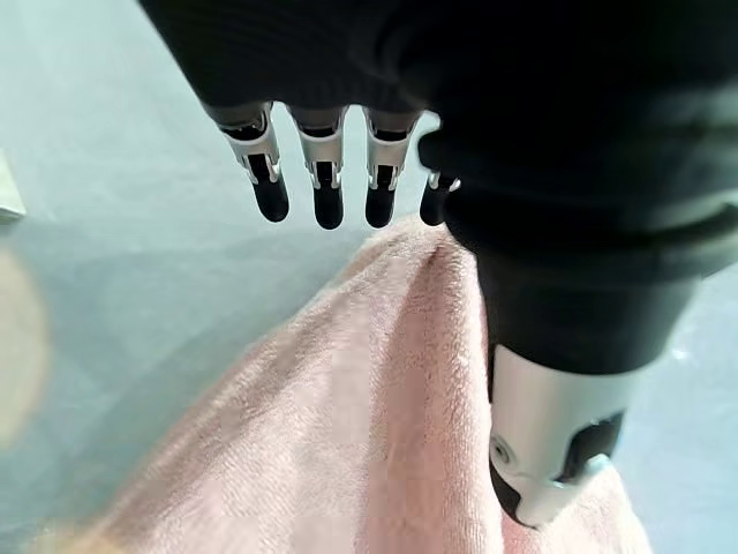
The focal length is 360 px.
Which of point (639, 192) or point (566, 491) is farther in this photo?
point (566, 491)

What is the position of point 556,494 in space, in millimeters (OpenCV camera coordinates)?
(49, 54, 99)

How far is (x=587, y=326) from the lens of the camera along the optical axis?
0.063 m

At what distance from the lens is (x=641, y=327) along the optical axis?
0.062m

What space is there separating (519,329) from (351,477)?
0.157 meters

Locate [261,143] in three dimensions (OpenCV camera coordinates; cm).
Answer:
(-4.3, -5.7, 13.5)

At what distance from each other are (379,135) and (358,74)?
0.228 ft

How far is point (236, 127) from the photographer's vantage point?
116mm

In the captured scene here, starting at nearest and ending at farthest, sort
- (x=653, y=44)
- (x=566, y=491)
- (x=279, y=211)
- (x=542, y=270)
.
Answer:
(x=653, y=44), (x=542, y=270), (x=566, y=491), (x=279, y=211)

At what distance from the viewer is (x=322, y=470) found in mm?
194

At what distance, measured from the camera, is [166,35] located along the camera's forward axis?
0.069 m

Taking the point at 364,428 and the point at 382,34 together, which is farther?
the point at 364,428

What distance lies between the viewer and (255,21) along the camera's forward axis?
6.0cm

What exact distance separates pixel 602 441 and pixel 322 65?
10.1 centimetres

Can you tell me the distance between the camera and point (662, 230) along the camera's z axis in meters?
0.050

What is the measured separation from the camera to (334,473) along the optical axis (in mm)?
194

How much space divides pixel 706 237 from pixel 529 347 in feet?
0.109

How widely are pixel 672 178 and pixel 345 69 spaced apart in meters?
0.054

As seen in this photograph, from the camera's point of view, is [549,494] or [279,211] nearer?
[549,494]

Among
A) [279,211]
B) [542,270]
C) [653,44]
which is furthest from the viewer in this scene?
[279,211]

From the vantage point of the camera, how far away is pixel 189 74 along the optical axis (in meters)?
0.080

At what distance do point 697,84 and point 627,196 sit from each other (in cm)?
1.3

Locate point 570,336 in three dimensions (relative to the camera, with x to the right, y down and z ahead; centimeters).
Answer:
(3.5, 0.7, 6.6)
